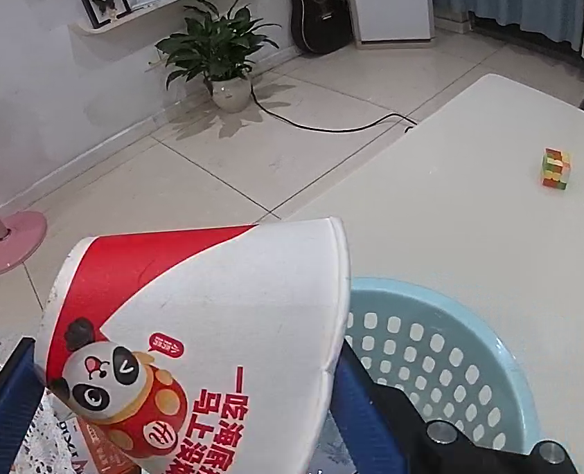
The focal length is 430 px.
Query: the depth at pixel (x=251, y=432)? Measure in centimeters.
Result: 9.8
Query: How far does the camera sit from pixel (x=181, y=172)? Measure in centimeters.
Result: 162.5
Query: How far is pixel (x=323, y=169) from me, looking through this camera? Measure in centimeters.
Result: 151.6
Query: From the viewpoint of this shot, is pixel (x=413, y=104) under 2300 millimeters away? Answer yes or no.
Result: yes
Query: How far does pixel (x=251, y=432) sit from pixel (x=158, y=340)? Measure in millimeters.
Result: 33
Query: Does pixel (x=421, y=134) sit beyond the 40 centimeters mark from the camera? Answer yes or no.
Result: yes
